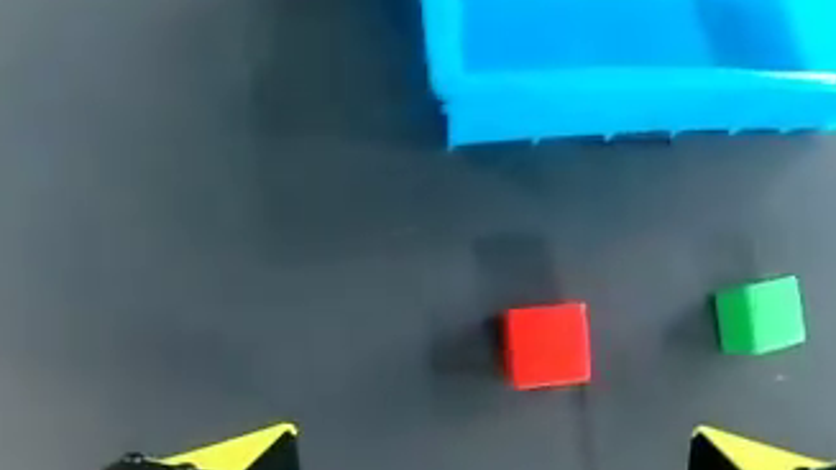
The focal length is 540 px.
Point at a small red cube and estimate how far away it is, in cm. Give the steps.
Location: (545, 343)
Endpoints: (503, 350), (590, 342)
Span in the image = sqrt((590 - 503)^2 + (350 - 342)^2) = 87 px
Physical span ≈ 3.3 cm
Distance = focal length * physical span / span in the image = 540 * 3.3 / 87 = 20.5 cm
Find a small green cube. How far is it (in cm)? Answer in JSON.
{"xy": [760, 315], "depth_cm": 20.7}
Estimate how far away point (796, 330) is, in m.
0.208
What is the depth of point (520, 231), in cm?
23.4
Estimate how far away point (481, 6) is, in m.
0.248
